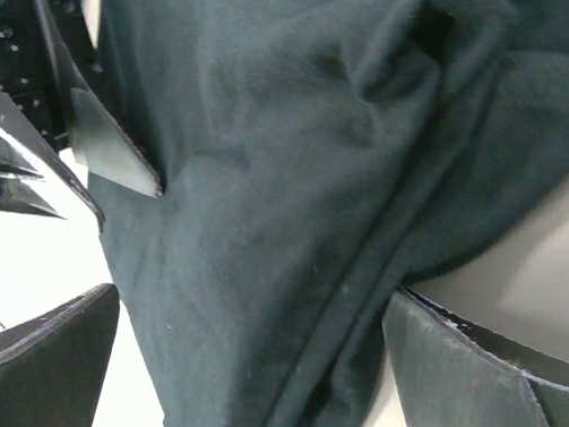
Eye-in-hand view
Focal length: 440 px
I want to know how far the spot at pixel (x=182, y=165) is from the camera.
A: 0.11 m
B: 0.15 m
C: 0.22 m
D: 0.31 m
C
Tell me how far into the scene the spot at pixel (x=448, y=347) sits, measured from the camera.
A: 0.21 m
B: 0.14 m
C: 0.10 m
C
Give me the depth of the spot at pixel (x=379, y=341).
A: 0.64 m
B: 0.30 m
C: 1.37 m
D: 0.14 m
D
Compared to the spot at pixel (x=244, y=231), how much farther from the lens is the spot at pixel (x=143, y=399)?
A: 0.17 m
B: 0.58 m
C: 0.32 m
D: 0.10 m
A
0.066 m: is the spot at pixel (x=382, y=43) farther than that from the camera?
A: No
B: Yes
B
Depth to the spot at pixel (x=544, y=162), please.
A: 0.51 m
B: 0.11 m
C: 0.24 m
B
